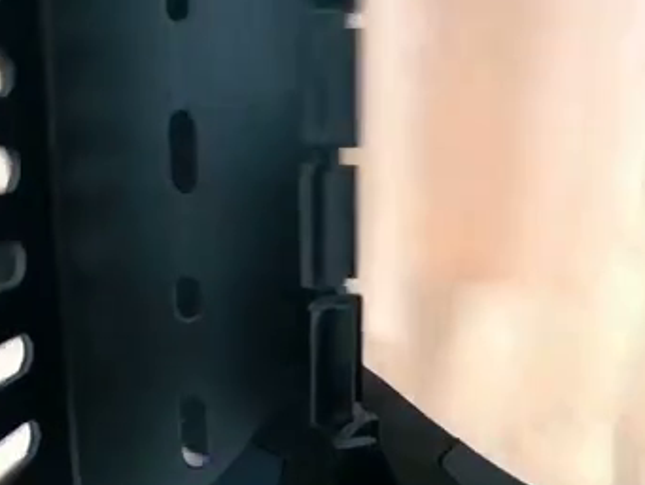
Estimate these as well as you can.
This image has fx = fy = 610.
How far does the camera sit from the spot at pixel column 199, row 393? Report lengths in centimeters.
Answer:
12.1
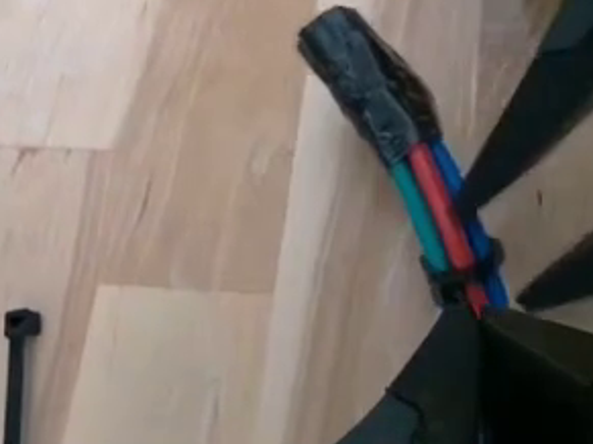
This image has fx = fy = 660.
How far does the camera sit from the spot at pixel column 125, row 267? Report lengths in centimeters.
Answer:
16.3
